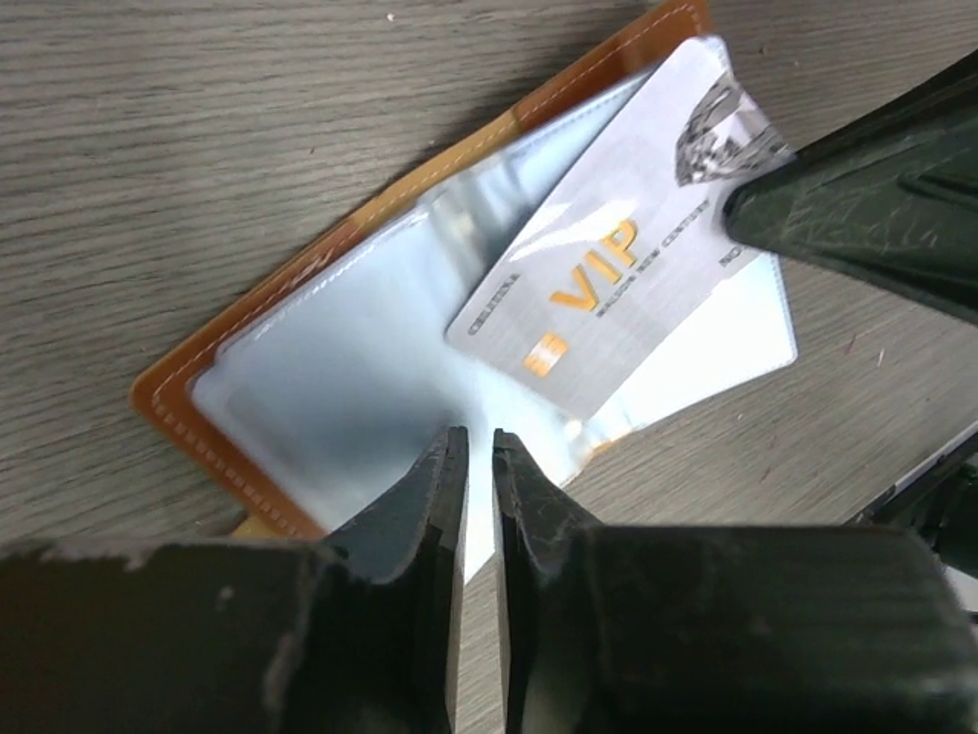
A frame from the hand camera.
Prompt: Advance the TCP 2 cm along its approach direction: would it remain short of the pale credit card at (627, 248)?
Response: Yes

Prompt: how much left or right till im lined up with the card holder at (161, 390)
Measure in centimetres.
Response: 6.2 cm left

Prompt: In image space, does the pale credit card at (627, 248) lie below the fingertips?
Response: No

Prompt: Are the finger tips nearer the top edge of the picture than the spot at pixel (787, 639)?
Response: Yes

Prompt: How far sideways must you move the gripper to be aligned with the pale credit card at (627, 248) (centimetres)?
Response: 3.7 cm right

